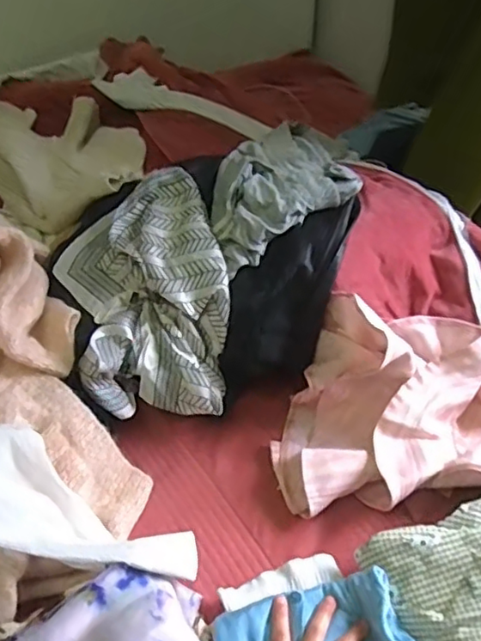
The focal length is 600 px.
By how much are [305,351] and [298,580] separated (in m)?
0.291

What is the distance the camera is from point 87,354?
78.9 centimetres

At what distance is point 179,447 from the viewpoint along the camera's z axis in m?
0.816

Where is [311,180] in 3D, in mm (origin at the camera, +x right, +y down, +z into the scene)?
(91, -186, 817)

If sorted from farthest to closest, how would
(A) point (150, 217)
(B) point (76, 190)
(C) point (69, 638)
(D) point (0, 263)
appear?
(B) point (76, 190) > (A) point (150, 217) > (D) point (0, 263) > (C) point (69, 638)

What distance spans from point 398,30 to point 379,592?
1121 mm

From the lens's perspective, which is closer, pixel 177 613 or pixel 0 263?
pixel 177 613

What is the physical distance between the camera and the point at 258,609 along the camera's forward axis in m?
0.632

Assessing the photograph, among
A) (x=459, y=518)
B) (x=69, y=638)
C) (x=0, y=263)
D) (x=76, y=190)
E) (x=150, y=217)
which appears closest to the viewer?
(x=69, y=638)

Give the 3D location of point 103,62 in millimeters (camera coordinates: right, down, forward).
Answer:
(-275, -512, 1176)

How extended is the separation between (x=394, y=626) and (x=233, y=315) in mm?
406

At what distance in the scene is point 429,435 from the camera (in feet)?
2.558

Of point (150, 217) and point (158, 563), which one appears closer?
point (158, 563)

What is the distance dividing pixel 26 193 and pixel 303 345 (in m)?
0.511

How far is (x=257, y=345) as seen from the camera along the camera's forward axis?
32.44 inches

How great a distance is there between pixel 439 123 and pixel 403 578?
0.782m

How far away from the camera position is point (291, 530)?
737mm

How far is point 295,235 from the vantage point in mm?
820

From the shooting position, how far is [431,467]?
28.93 inches

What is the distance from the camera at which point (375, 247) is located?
0.830 metres

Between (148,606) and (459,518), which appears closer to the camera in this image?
(148,606)

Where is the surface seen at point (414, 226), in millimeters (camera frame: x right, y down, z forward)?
(245, -134, 894)

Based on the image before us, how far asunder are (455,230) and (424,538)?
455 mm
